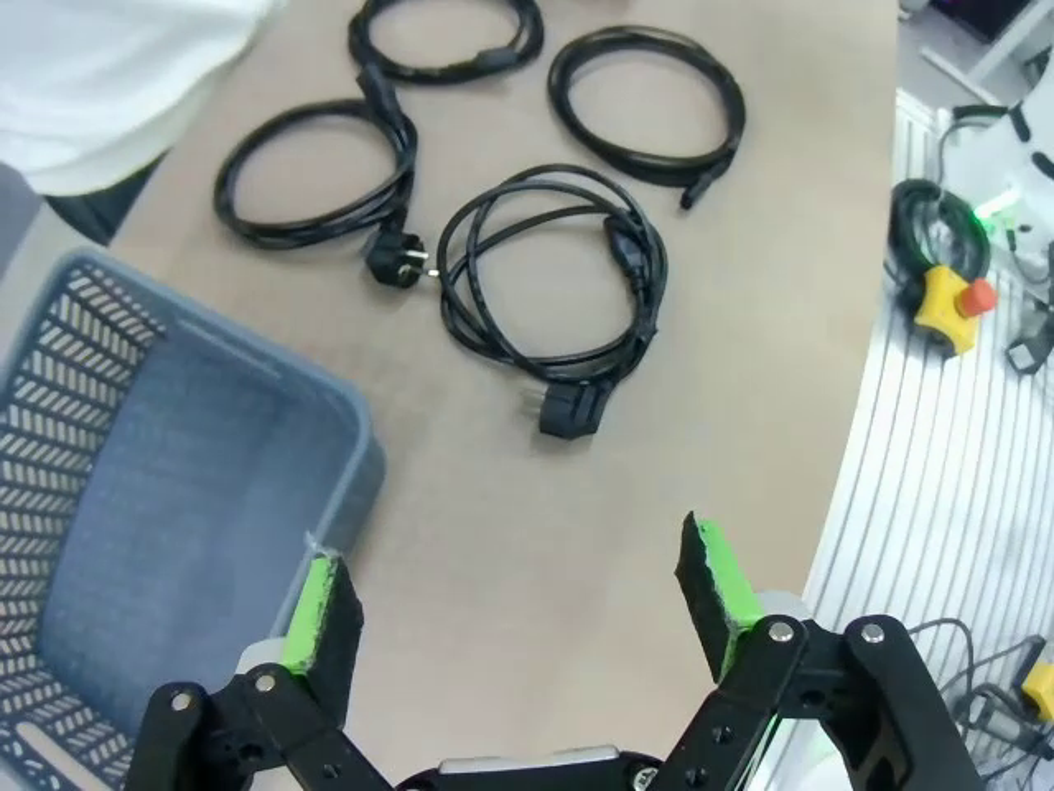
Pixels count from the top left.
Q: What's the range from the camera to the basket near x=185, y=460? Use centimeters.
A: It's 36.4 cm away.
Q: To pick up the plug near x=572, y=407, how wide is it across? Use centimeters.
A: Maybe 4.1 cm.
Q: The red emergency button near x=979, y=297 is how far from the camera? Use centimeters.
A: I'd say 50.5 cm.
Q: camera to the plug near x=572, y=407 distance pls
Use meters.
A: Looks like 0.366 m.
